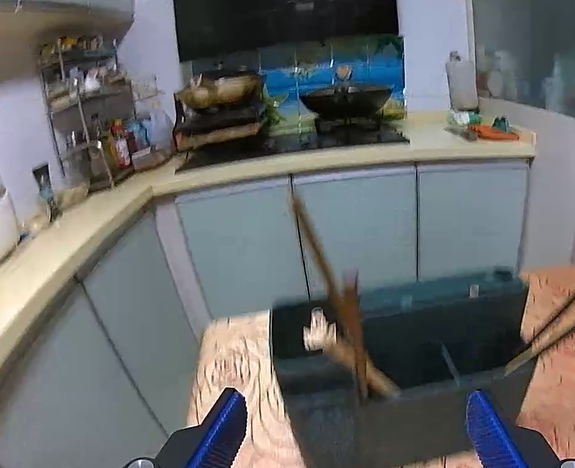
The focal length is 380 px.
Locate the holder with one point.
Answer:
(403, 383)

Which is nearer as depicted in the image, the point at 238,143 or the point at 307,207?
the point at 307,207

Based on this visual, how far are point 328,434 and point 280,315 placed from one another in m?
0.10

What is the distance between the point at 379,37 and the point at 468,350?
1452mm

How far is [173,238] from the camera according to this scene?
1187 mm

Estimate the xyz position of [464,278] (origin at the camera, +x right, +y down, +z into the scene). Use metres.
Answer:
(0.145, 0.034, 0.284)

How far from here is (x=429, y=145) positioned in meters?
1.05

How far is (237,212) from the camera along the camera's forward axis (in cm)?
113.9

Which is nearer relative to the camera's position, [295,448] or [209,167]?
[295,448]

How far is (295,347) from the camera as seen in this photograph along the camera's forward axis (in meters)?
0.30

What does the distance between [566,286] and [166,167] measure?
1.26 metres

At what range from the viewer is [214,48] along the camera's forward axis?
4.406 feet

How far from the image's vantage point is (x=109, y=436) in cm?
68.7

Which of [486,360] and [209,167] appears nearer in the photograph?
[486,360]

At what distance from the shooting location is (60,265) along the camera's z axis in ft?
2.17

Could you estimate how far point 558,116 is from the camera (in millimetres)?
821

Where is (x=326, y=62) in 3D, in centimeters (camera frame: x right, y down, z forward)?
(13.3, -71.5, 144.8)

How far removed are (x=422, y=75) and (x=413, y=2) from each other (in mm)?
336
